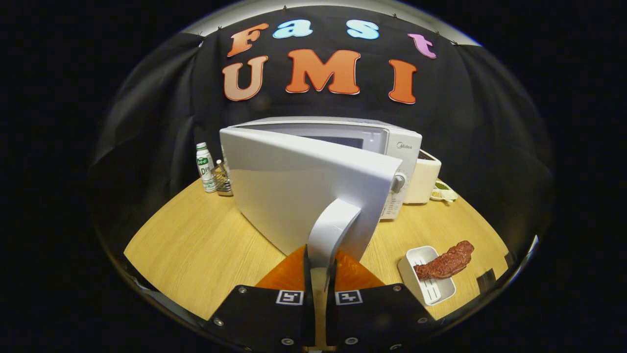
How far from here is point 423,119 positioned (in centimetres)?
62.1

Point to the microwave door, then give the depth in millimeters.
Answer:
(303,196), 150 millimeters

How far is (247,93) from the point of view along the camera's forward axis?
65.1 centimetres

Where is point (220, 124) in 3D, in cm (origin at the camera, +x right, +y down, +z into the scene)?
(-57.0, -39.0, 75.5)

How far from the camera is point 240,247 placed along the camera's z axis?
11.18 inches

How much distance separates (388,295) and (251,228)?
13.69 inches

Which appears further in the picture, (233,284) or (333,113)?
(333,113)

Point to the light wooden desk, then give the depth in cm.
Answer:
(196, 245), 26.5 cm

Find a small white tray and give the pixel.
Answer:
(430, 291)

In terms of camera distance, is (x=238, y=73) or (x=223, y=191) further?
(x=238, y=73)

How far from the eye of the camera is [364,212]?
0.366 ft

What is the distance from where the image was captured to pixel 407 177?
296mm

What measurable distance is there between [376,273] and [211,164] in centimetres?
61.6

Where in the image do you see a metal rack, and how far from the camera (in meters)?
[224,182], 0.471 meters

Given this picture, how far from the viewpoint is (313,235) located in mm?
112

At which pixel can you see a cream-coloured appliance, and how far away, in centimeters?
(423,176), 37.9 centimeters

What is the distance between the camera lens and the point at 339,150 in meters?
0.119

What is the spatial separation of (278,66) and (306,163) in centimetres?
77.5

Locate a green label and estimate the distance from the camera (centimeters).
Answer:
(205, 166), 46.2 centimeters

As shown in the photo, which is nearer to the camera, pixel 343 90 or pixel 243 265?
pixel 243 265

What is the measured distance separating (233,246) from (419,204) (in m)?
0.532

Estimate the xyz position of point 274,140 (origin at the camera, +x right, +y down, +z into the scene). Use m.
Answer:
(-0.044, -0.049, 0.153)

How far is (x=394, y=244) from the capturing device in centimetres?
29.8
